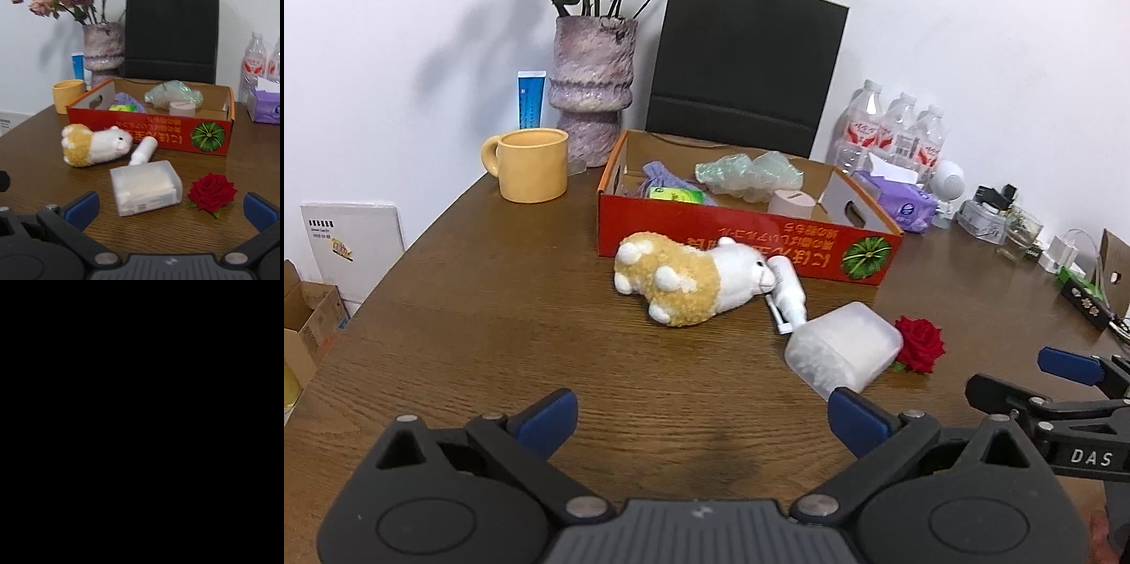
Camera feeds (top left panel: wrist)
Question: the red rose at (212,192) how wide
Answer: 5.7cm.

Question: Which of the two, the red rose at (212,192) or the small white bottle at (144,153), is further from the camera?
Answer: The small white bottle.

